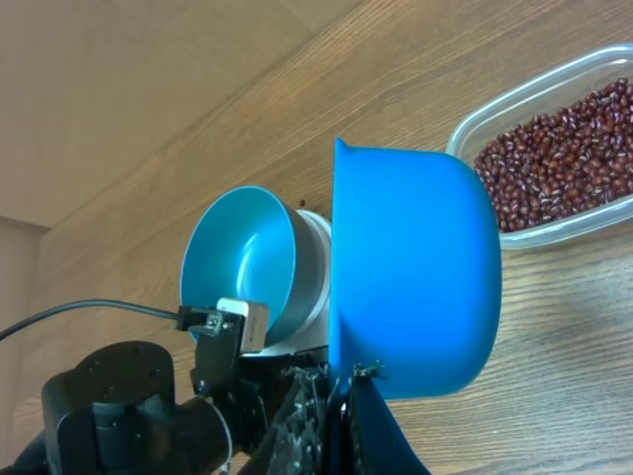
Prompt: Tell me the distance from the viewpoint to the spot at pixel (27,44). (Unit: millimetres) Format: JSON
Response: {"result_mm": 568}

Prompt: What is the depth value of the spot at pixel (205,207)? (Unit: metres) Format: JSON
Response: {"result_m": 0.65}

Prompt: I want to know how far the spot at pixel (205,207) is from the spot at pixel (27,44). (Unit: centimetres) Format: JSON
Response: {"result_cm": 30}

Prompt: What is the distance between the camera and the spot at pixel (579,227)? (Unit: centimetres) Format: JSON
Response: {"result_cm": 26}

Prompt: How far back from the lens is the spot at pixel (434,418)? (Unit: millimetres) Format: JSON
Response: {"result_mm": 362}

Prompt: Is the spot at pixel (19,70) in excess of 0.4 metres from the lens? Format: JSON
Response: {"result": true}

